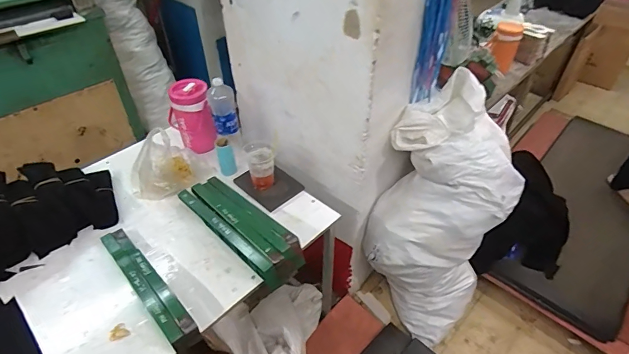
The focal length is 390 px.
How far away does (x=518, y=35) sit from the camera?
175.6 centimetres

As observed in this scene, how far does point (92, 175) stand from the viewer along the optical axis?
1.308 meters

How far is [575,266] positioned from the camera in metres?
1.691

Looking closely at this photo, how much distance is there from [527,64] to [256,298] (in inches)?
65.97

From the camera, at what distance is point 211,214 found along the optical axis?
1207 millimetres

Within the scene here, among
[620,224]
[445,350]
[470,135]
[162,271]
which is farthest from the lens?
[620,224]

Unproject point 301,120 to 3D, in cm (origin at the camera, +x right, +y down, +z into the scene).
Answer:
(-4.5, -19.8, 138.8)

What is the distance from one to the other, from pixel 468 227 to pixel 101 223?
1.191 meters

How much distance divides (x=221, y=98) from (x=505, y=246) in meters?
1.339

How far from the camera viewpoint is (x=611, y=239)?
1789mm

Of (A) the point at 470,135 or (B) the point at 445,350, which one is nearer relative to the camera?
(A) the point at 470,135

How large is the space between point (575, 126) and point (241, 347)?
7.758ft

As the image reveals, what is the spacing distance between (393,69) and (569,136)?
6.288ft

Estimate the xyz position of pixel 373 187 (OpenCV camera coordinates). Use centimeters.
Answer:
(21.9, 3.7, 145.0)

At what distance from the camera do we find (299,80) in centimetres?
126.1

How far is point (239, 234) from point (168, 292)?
0.235 meters

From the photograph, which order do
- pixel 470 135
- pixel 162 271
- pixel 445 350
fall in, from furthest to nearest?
pixel 445 350, pixel 470 135, pixel 162 271

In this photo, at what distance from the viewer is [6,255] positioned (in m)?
1.089

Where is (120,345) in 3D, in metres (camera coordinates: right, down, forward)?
(-0.478, 0.416, 0.970)

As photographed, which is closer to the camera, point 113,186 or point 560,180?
point 113,186

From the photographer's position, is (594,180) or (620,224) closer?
(620,224)

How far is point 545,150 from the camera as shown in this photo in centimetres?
237.7

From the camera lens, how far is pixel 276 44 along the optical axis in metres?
1.254
